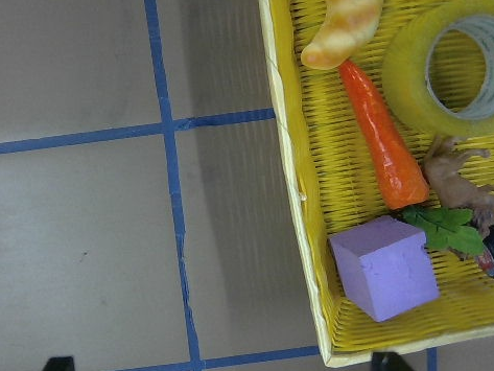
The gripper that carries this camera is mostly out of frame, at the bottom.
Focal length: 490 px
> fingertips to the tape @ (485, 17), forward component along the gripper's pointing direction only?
About 236mm along the axis.
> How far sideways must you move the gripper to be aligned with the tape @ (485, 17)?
Estimate: 220mm to the right.
